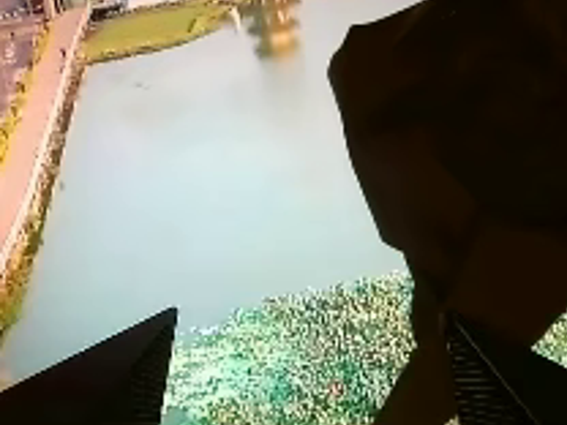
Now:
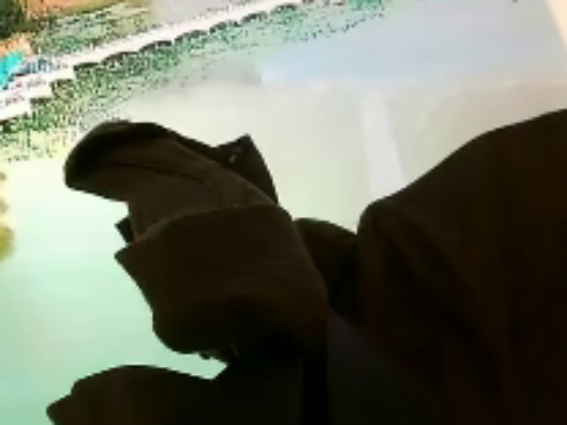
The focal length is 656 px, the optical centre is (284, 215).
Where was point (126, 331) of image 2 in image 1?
[330, 214]
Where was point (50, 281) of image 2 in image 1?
[266, 157]
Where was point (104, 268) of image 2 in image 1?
[318, 152]
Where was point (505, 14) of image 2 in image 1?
out of view
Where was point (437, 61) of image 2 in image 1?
out of view
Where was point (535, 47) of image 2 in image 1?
out of view
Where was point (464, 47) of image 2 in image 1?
out of view
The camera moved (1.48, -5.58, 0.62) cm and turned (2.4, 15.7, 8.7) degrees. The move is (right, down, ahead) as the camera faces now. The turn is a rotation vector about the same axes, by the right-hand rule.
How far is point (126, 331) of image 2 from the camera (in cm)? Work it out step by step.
In image 1: (330, 214)
Lens distortion: small
Corrected for the turn = (330, 214) rotated by (-2.4, -15.7, -8.7) degrees = (150, 249)
Disparity in y = 249 - 331 = -82 px
Pixels from centre = 249 - 215 = 34 px
Depth = (focal length · move down - pixels from centre · move ahead) / disparity = (656 · (-5.58) - 34 · 0.62) / (-82) = (-3660.48 - 21.08) / (-82) = -3681.56 / (-82) = 44.9 cm
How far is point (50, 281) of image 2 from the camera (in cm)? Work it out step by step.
In image 1: (266, 157)
Lens distortion: small
Corrected for the turn = (266, 157) rotated by (-2.4, -15.7, -8.7) degrees = (74, 200)
Disparity in y = 200 - 281 = -81 px
Pixels from centre = 200 - 215 = -15 px
Depth = (focal length · move down - pixels from centre · move ahead) / disparity = (656 · (-5.58) - (-15) · 0.62) / (-81) = (-3660.48 - (-9.3)) / (-81) = -3651.18 / (-81) = 45.1 cm
